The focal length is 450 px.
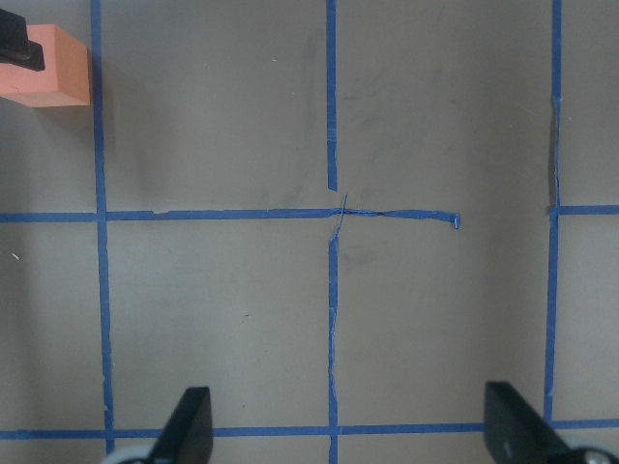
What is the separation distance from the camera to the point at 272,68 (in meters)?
0.468

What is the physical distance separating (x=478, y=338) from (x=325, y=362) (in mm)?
169

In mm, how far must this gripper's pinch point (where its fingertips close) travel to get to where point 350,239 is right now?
327

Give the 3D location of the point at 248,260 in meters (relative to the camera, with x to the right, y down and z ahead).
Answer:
(-0.067, 0.029, 0.482)

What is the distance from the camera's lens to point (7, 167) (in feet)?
1.549

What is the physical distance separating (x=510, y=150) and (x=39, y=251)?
1.685 feet

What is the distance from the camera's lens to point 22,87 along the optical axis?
1.341 ft

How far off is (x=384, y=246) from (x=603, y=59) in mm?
304

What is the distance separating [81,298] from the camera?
48.2cm

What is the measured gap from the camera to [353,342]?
489 mm

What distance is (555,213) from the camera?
482 millimetres

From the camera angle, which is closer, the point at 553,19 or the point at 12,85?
the point at 12,85

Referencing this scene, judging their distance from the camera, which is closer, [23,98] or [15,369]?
[23,98]

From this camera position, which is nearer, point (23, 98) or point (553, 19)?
point (23, 98)

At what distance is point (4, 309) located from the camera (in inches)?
18.96

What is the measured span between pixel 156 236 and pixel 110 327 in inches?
4.38

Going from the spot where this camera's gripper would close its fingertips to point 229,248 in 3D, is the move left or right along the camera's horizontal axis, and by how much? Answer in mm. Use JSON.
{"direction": "left", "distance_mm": 99}

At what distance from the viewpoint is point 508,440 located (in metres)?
0.127

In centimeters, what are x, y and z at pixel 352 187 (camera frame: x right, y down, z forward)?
(4.4, -5.0, 47.8)

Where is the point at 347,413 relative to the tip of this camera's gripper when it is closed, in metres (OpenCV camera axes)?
(0.029, 0.140, 0.334)

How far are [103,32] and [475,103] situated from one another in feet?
1.299

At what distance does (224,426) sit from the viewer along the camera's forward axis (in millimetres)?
494

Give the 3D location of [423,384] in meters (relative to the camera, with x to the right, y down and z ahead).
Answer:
(0.123, 0.166, 0.493)

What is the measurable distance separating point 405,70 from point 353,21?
7.4 centimetres

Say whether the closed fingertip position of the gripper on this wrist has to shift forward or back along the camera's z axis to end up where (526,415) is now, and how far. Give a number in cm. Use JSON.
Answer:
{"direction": "back", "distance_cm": 3.9}
